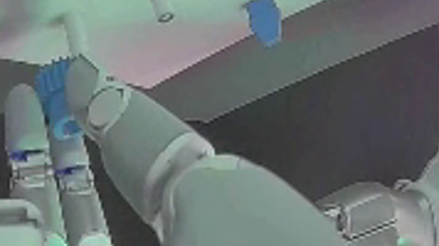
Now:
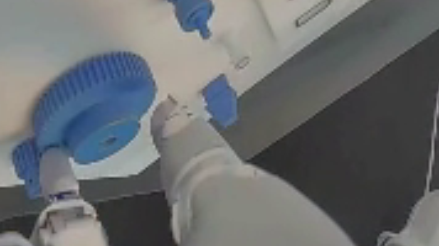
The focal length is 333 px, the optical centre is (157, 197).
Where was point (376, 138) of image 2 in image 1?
[372, 111]
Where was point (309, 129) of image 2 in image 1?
[309, 86]
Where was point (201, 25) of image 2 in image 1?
out of view
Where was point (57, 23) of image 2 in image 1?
out of view
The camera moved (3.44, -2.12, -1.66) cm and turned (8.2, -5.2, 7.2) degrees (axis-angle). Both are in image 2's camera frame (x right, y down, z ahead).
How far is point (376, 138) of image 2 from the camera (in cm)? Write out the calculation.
In image 1: (372, 111)
Lens distortion: too large to triangulate
Estimated depth ≈ 56.3 cm
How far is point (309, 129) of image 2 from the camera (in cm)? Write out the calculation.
In image 1: (309, 86)
Lens distortion: too large to triangulate
Estimated depth ≈ 61.8 cm
